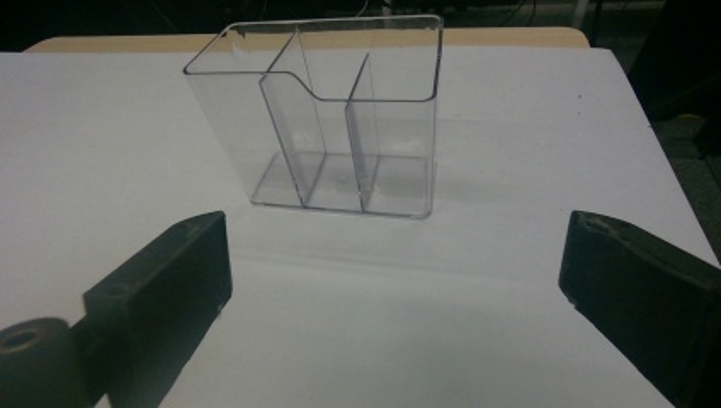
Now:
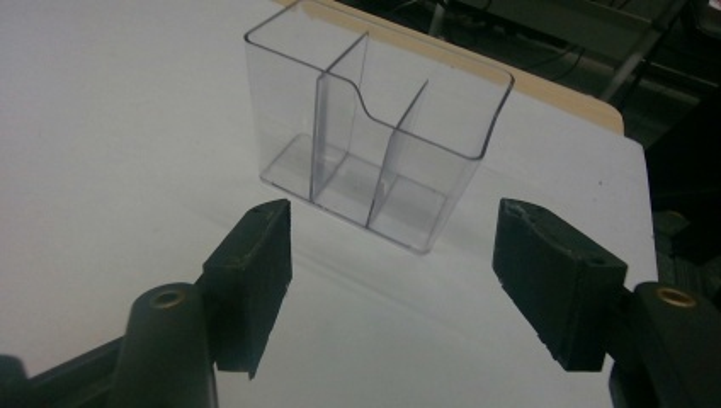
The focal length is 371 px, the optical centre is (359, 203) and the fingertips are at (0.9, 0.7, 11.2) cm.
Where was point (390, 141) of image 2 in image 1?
[347, 115]
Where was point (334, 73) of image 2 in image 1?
[273, 71]
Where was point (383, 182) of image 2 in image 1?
[362, 164]
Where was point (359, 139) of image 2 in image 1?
[334, 137]
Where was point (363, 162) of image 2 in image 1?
[343, 156]
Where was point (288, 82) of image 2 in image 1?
[238, 98]
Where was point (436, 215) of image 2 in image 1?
[425, 178]
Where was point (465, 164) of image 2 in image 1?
[425, 109]
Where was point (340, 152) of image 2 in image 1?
[319, 154]
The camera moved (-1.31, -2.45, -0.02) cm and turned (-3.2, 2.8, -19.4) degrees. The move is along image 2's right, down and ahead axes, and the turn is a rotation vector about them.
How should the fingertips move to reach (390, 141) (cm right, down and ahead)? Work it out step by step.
Same point in image 1: (347, 115)
Lens distortion: small
Corrected for the turn = (347, 115) rotated by (3.2, -2.8, 19.4) degrees = (363, 91)
Shift in y = 91 - 141 = -50 px
Pixels from centre = 91 - 203 = -112 px
Depth = (focal length * move down - pixels from centre * move ahead) / shift = (371 * (-2.45) - (-112) * (-0.02)) / (-50) = (-908.95 - 2.24) / (-50) = -911.19 / (-50) = 18.2 cm
Right of the camera = (x - centre x) * depth / focal length = (390 - 359) * 18.2 / 371 = 1.5 cm
Down from the camera = (y - centre y) * depth / focal length = (141 - 203) * 18.2 / 371 = -3.0 cm
Offset = (right, down, depth) - fingertips = (1.5, -3.0, 18.2) - (0.9, 0.7, 11.2) = (0.6, -3.7, 7.0) cm
Between the fingers? no
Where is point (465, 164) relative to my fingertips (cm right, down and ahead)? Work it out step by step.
Same point in image 1: (425, 109)
Lens distortion: small
Corrected for the turn = (425, 109) rotated by (3.2, -2.8, 19.4) degrees = (439, 113)
Shift in y = 113 - 164 = -51 px
Pixels from centre = 113 - 203 = -90 px
Depth = (focal length * move down - pixels from centre * move ahead) / shift = (371 * (-2.45) - (-90) * (-0.02)) / (-51) = (-908.95 - 1.8) / (-51) = -910.75 / (-51) = 17.9 cm
Right of the camera = (x - centre x) * depth / focal length = (465 - 359) * 17.9 / 371 = 5.1 cm
Down from the camera = (y - centre y) * depth / focal length = (164 - 203) * 17.9 / 371 = -1.9 cm
Offset = (right, down, depth) - fingertips = (5.1, -1.9, 17.9) - (0.9, 0.7, 11.2) = (4.2, -2.6, 6.7) cm
Between the fingers? no
